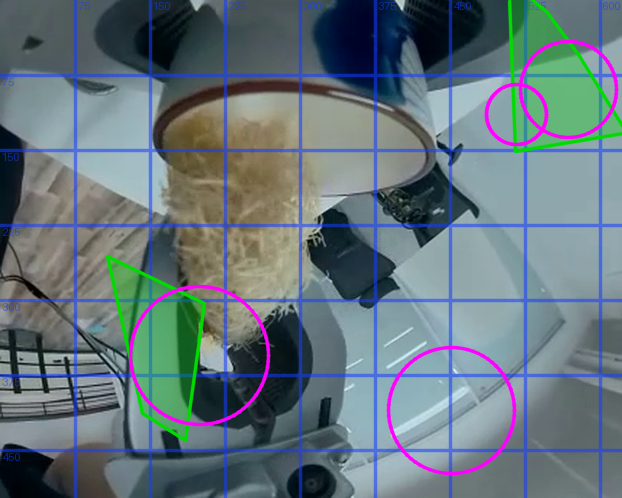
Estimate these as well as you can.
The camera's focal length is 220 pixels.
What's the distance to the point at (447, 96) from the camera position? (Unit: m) around 0.36 meters
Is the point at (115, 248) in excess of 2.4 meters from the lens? no
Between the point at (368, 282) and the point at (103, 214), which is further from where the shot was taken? the point at (368, 282)
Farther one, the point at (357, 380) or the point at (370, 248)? the point at (357, 380)
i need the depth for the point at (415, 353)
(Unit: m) around 1.85 meters
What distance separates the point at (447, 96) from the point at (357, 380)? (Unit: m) around 2.22 meters
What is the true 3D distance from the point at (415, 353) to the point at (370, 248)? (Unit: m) around 1.11 meters
